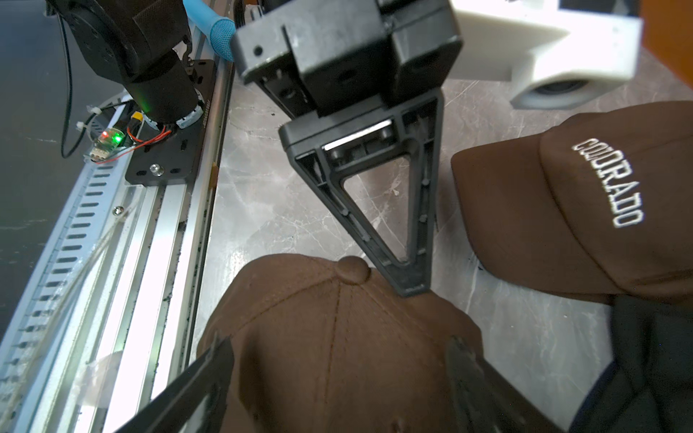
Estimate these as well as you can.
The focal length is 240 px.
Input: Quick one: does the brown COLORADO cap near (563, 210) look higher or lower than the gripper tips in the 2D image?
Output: higher
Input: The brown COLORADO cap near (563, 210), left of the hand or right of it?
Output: right
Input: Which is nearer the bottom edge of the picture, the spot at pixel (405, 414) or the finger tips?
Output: the spot at pixel (405, 414)
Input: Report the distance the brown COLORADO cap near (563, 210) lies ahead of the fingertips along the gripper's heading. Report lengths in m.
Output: 0.131
